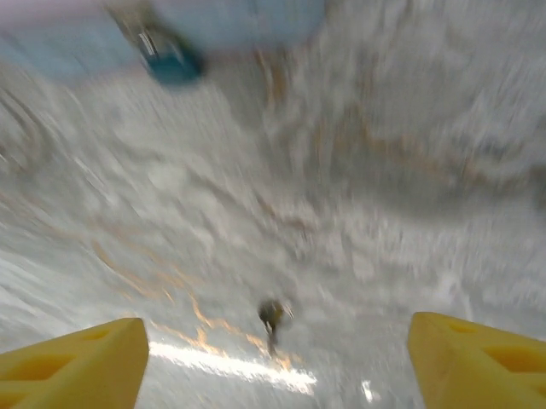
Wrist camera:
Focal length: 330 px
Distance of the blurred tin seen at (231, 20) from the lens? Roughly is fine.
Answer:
0.19 m
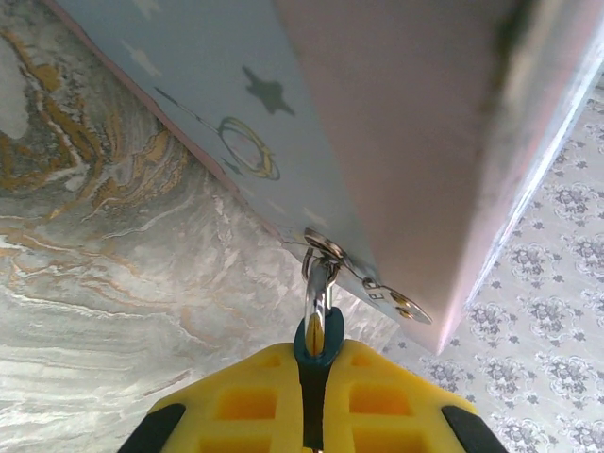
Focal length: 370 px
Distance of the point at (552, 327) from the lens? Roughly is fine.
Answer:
0.56 m
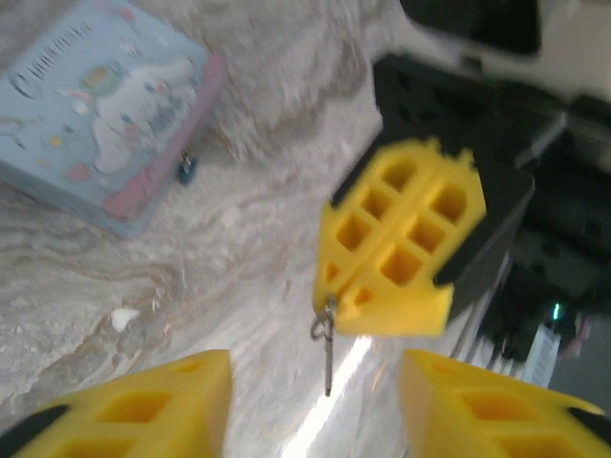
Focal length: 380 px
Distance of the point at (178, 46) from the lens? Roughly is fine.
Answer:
0.33 m
